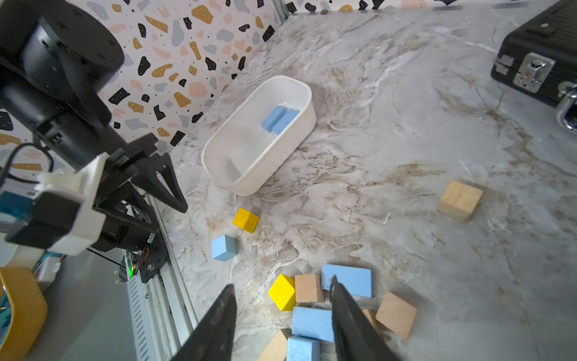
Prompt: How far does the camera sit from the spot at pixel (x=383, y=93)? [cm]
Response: roughly 37.2 cm

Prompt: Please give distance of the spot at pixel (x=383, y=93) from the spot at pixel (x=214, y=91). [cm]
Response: roughly 59.7 cm

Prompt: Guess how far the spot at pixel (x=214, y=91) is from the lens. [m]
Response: roughly 0.745 m

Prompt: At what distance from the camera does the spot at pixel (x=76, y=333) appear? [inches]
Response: roughly 17.9 in

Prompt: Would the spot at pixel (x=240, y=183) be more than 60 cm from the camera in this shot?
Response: no

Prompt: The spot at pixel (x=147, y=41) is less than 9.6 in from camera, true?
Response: no

